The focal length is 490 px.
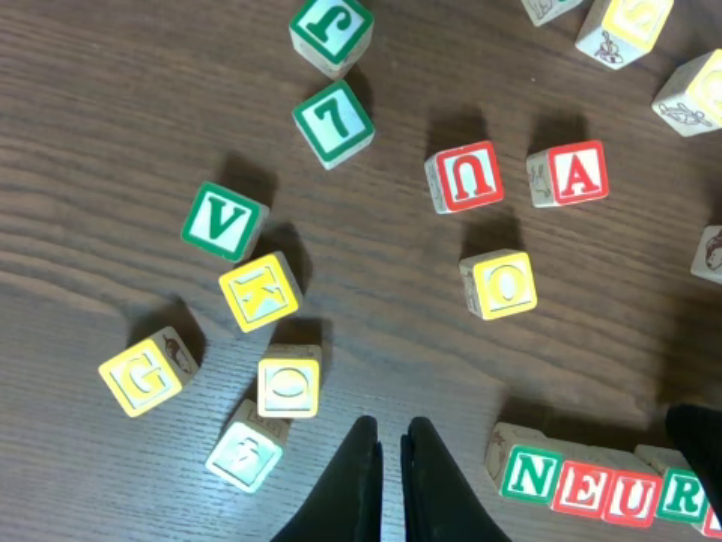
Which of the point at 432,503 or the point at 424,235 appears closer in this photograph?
the point at 432,503

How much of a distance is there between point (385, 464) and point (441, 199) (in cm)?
15.5

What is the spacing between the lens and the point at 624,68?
26.7 centimetres

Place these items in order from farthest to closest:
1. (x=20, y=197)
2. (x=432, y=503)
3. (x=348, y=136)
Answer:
1. (x=20, y=197)
2. (x=348, y=136)
3. (x=432, y=503)

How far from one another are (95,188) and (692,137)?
333 millimetres

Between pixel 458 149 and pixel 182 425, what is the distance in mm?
209

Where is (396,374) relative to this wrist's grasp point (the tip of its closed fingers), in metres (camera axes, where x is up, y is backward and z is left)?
(-0.025, -0.183, -0.016)

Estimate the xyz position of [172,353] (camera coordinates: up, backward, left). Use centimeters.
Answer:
(-4.1, -25.1, 9.5)

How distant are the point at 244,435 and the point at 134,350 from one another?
0.067 m

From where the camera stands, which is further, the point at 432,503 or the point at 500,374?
the point at 500,374

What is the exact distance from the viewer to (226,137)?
0.859ft

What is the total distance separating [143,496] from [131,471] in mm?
15

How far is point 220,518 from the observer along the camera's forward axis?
0.281 meters

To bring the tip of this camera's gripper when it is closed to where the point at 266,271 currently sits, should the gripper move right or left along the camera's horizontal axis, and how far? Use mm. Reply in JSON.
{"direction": "left", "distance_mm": 49}

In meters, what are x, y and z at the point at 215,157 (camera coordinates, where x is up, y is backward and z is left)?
(0.060, -0.263, 0.076)

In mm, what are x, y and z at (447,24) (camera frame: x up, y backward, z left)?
(133, -261, -47)

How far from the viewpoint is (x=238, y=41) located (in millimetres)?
258

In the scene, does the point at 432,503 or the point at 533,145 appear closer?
the point at 432,503

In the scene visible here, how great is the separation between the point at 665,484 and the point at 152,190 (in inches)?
12.66

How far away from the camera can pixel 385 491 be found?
0.284 metres

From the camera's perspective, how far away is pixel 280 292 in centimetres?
24.0

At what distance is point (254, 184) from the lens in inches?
10.42

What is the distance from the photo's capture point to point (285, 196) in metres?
0.266

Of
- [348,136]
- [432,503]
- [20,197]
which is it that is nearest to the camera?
[432,503]

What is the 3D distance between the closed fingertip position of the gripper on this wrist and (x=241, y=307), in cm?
15.8

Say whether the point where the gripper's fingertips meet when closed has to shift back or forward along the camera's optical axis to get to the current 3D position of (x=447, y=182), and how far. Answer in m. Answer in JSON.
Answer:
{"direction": "forward", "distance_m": 0.144}

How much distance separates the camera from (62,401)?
10.67 inches
